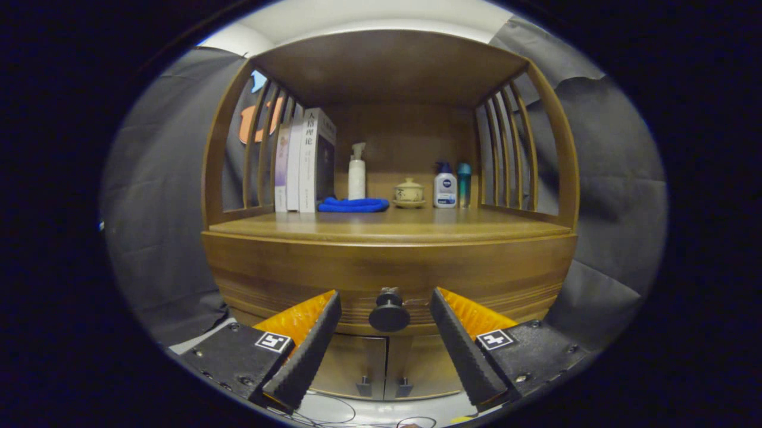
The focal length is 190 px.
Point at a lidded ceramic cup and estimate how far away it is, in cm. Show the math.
Pixel: (409, 192)
Opposite edges: (394, 193), (424, 193)
Size in the image = 424 - 394 = 30 px
Actual size ≈ 7.0 cm
Depth = focal length · actual size / size in the image = 190 · 7.0 / 30 = 44.3 cm
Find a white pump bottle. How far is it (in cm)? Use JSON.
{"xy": [356, 172], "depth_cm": 46.4}
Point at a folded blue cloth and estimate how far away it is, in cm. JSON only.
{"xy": [352, 205], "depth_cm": 38.3}
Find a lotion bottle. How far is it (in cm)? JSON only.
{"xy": [444, 185], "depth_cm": 47.9}
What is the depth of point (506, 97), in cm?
28.1
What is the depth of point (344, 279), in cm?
17.9
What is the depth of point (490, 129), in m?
0.394
